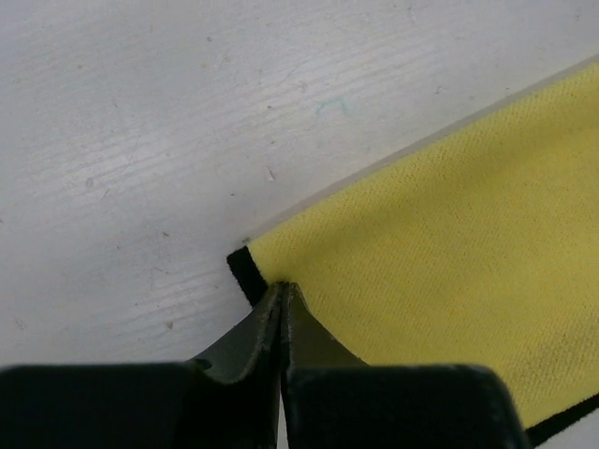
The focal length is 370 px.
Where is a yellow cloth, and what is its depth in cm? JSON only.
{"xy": [459, 254], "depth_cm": 14.7}
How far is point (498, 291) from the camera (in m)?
0.146
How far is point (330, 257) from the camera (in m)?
0.145
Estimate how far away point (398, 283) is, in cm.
14.5
